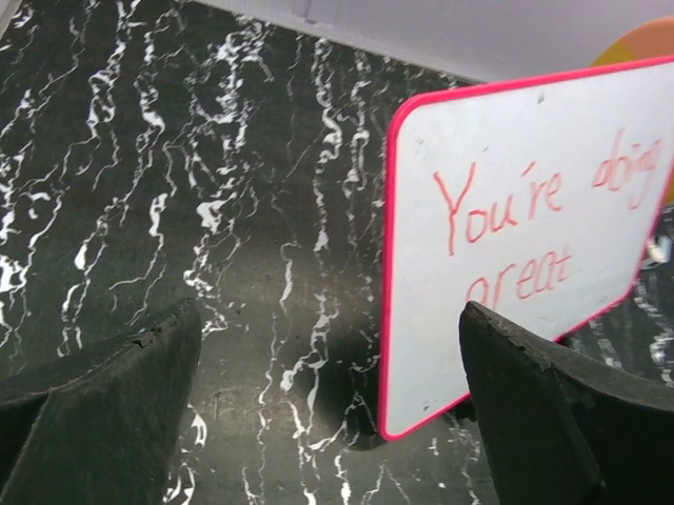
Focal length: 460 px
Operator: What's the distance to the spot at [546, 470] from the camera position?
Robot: 0.086 m.
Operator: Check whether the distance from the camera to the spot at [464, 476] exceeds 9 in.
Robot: Yes.
